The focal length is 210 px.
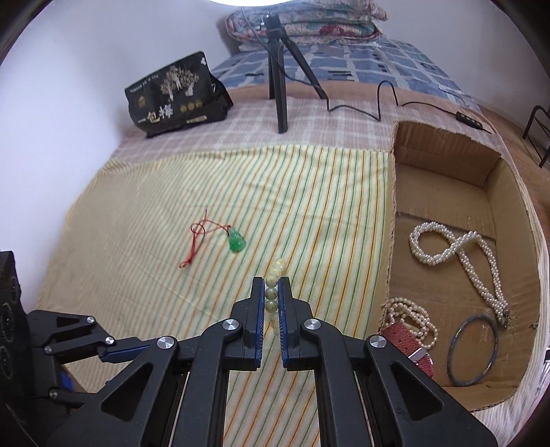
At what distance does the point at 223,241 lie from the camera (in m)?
0.22

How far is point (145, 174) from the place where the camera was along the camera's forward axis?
329 mm

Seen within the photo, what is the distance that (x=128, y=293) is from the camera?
217 mm

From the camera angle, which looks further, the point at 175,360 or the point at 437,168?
the point at 437,168

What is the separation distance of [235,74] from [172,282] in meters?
0.69

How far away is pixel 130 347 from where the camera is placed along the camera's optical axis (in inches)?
4.33

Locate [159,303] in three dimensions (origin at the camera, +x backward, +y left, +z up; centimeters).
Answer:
(-20.1, 12.3, -8.3)

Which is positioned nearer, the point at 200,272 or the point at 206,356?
the point at 206,356

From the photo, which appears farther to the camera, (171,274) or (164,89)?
(164,89)

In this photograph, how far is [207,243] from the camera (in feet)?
0.74

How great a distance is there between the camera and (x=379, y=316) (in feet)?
0.33

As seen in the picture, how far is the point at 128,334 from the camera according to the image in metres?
0.19

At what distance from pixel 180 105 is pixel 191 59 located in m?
0.10

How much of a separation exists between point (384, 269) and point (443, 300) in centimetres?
9.0

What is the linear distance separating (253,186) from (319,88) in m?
0.24

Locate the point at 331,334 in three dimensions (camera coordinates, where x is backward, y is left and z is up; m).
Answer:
(-0.072, -0.023, -0.040)

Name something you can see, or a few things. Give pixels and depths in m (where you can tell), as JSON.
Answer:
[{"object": "cream bead bracelet", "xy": [273, 287]}, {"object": "open cardboard box", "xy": [392, 220], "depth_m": 0.128}, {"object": "red strap", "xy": [409, 347], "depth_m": 0.087}, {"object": "black bag", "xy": [175, 93], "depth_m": 0.330}, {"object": "black tripod", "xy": [280, 79], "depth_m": 0.265}, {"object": "blue bangle", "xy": [473, 351]}]

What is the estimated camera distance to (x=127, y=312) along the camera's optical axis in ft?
0.67
